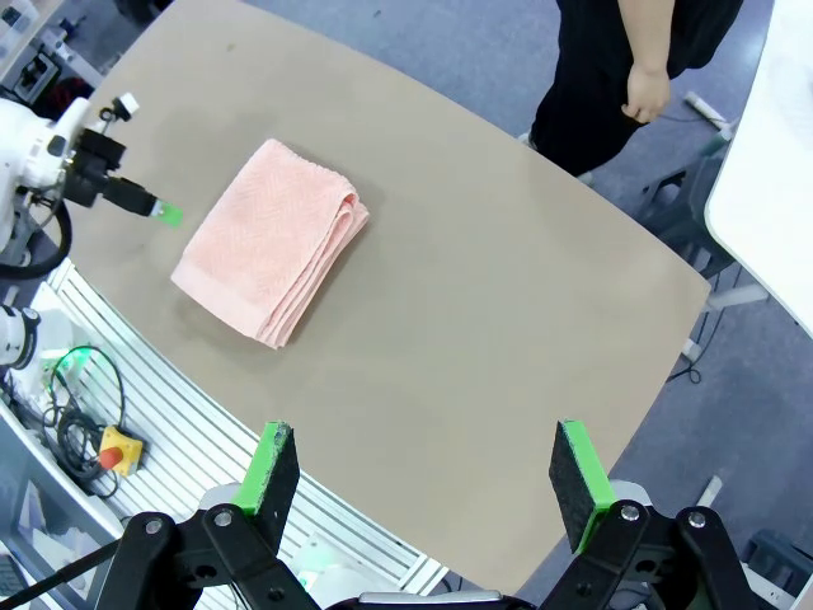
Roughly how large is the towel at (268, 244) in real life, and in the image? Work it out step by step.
True span ≈ 25.2 cm
Edge pixels: (220, 318), (320, 166)
Span in the image = √((320 − 220)² + (318 − 166)²) = 182 px
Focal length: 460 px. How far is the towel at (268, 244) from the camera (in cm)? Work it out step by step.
Distance = focal length × true span ÷ span in the image = 460 × 25.2 ÷ 182 = 63.7 cm
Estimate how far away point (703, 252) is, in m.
1.443
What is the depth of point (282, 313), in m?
0.615
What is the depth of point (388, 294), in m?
0.663
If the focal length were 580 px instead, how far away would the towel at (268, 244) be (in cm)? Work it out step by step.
Distance = focal length × true span ÷ span in the image = 580 × 25.2 ÷ 182 = 80.3 cm
